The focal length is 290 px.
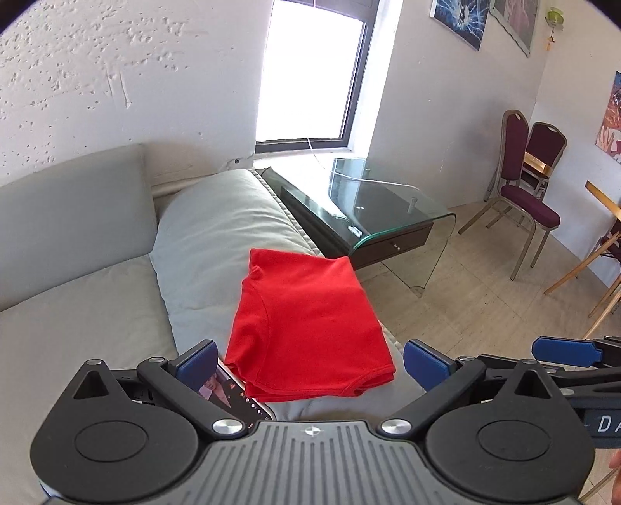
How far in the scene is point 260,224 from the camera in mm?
568

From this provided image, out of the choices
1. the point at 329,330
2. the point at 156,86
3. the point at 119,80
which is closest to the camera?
the point at 329,330

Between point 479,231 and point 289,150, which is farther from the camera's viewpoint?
point 479,231

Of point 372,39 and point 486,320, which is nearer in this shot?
point 372,39

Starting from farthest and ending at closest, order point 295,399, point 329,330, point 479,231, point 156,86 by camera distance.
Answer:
point 479,231
point 156,86
point 329,330
point 295,399

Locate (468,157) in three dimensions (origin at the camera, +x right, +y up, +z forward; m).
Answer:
(1.018, 0.718, 1.554)

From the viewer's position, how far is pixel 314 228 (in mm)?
817

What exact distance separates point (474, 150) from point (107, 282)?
6.561ft

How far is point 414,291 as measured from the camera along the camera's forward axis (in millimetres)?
1209

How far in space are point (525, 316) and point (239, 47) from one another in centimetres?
165.3

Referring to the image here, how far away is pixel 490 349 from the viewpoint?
1.003m

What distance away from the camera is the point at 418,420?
0.060m

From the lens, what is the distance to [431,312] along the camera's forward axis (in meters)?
1.128

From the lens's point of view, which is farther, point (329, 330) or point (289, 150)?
point (289, 150)

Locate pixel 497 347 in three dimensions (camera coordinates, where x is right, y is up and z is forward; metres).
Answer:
(0.807, -0.344, 1.015)

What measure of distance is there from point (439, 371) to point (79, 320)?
23.97 inches

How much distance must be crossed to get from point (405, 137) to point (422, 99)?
20.7cm

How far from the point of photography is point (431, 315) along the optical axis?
3.655 ft

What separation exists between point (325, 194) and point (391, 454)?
86.4 centimetres

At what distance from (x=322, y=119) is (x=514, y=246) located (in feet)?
5.168

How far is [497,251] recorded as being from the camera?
155.2cm

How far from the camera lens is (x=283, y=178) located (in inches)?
35.49

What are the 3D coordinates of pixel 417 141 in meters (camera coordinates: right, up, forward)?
(0.509, 0.611, 1.218)
